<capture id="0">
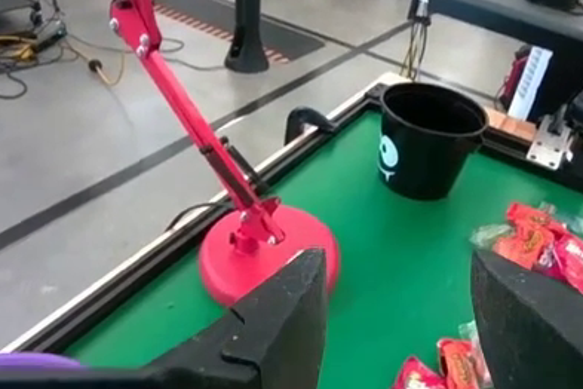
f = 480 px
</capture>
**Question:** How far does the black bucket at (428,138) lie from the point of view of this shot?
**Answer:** 59.0 centimeters

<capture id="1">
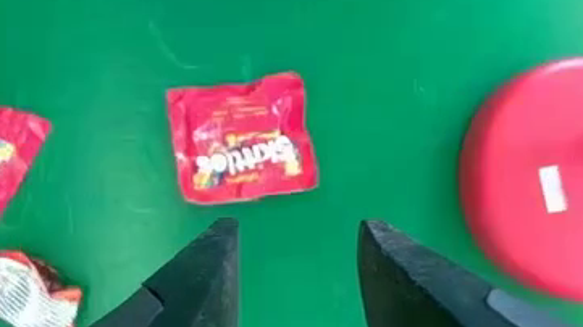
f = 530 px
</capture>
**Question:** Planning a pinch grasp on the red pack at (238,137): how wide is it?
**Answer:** 8.0 centimeters

